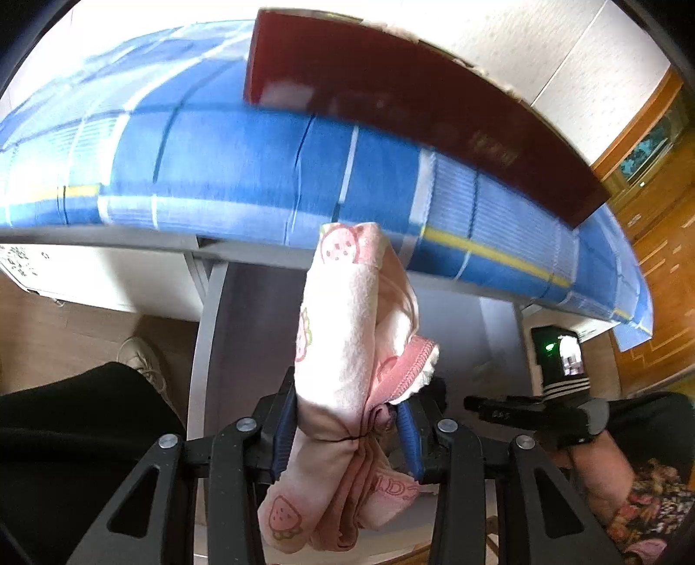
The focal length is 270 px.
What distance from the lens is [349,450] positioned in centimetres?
9.1

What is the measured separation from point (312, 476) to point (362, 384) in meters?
0.042

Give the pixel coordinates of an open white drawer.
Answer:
(209, 347)

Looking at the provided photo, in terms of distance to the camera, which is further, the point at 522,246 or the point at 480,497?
the point at 522,246

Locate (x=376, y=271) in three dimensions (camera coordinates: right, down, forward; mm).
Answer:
(11, -10, 98)

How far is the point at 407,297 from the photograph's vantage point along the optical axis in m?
0.108

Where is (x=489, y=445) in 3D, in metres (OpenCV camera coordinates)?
(0.048, 0.048, 0.070)

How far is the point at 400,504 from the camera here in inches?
3.35

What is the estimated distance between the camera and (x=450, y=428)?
76 mm

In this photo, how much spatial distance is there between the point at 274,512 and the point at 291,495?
0.43 inches

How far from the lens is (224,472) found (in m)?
0.056

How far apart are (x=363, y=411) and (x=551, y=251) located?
224mm

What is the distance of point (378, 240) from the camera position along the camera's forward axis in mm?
101

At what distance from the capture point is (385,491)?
0.089 meters

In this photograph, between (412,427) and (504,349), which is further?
(504,349)

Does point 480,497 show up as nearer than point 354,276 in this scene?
Yes

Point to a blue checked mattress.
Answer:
(261, 169)

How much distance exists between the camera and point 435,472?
0.209 feet
